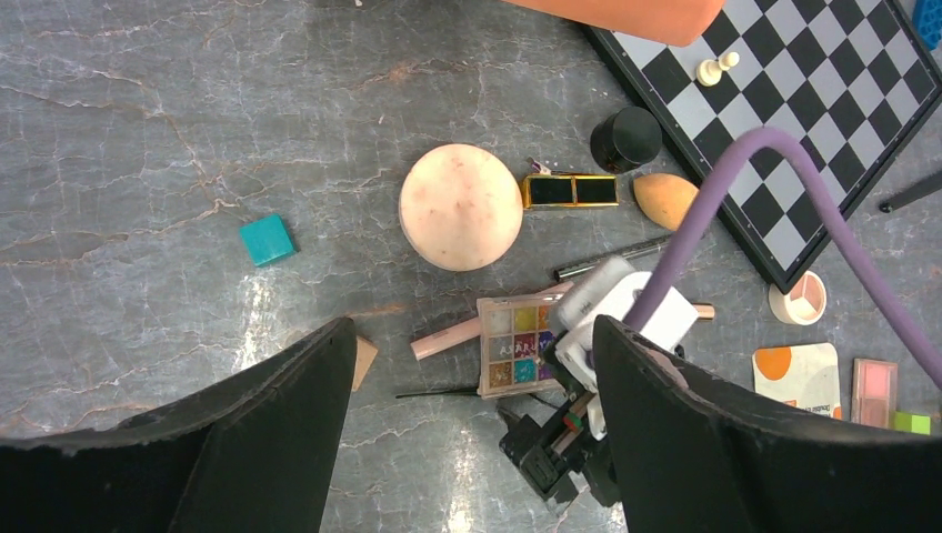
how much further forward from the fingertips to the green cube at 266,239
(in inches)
Around 5 inches.
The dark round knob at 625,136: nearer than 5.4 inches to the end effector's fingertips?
No.
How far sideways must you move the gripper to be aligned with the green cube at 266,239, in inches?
Left 5 inches.
